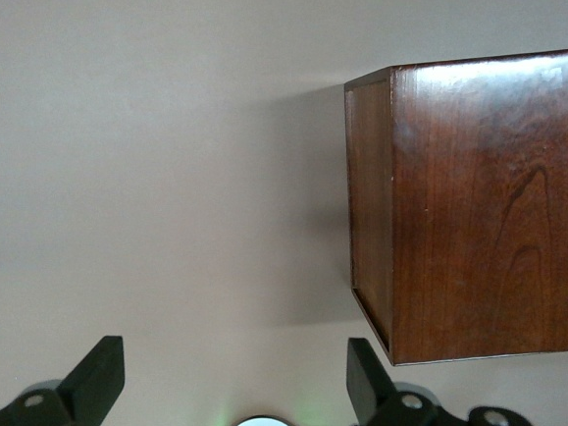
Input: For the TCP to reach the box at <473, 211>, what translation is needed in the TCP frame? Answer in a sentence.
Output: Shift 24.6 centimeters to the right, 4.3 centimeters up and 25.8 centimeters forward.
